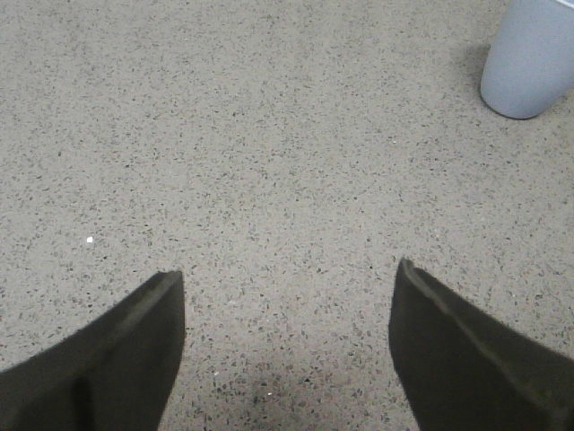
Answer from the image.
camera distance difference the spot at pixel (237,53) vs the spot at pixel (67,256) (meters):
0.114
the spot at pixel (470,113) depth from viewpoint (meters):
0.359
distance between the spot at pixel (294,321) and the spot at pixel (237,53) (meters):
0.238
camera range to the spot at pixel (238,314) (meters):
0.255
depth at the spot at pixel (450,220) (meters):
0.301
lens-to-spot at pixel (294,321) distance (meters):
0.255
the spot at pixel (426,235) depth (meters):
0.293
